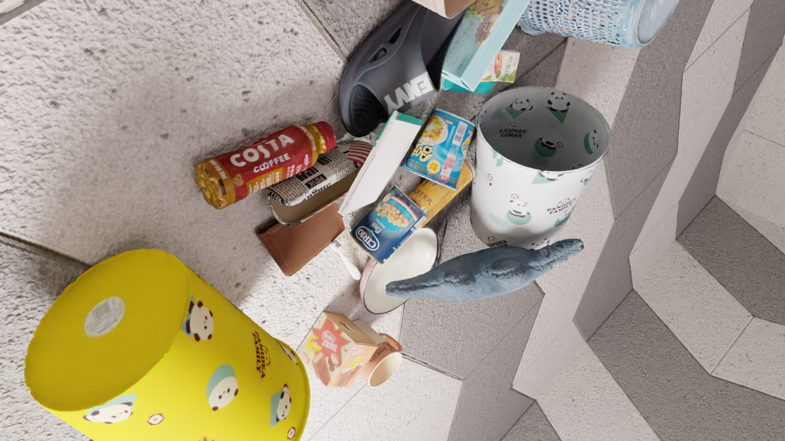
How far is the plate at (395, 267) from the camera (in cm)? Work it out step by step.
Opposite edges: (360, 297), (438, 249)
True size ≈ 17.1 cm
Apparent size = sqrt((438 - 360)^2 + (297 - 249)^2) = 92 px
Focal length ≈ 560 px
Depth = focal length * true size / apparent size = 560 * 17.1 / 92 = 104.1 cm
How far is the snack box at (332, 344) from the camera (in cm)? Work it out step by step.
Opposite edges: (354, 323), (316, 377)
True size ≈ 11.7 cm
Apparent size = sqrt((354 - 316)^2 + (377 - 323)^2) = 66 px
Depth = focal length * true size / apparent size = 560 * 11.7 / 66 = 99.3 cm
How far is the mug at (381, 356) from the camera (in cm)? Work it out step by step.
Opposite edges: (362, 320), (370, 386)
True size ≈ 12.8 cm
Apparent size = sqrt((370 - 362)^2 + (386 - 320)^2) = 66 px
Depth = focal length * true size / apparent size = 560 * 12.8 / 66 = 108.6 cm
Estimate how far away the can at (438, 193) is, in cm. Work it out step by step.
Opposite edges: (418, 226), (473, 173)
True size ≈ 13.4 cm
Apparent size = sqrt((473 - 418)^2 + (226 - 173)^2) = 76 px
Depth = focal length * true size / apparent size = 560 * 13.4 / 76 = 98.7 cm
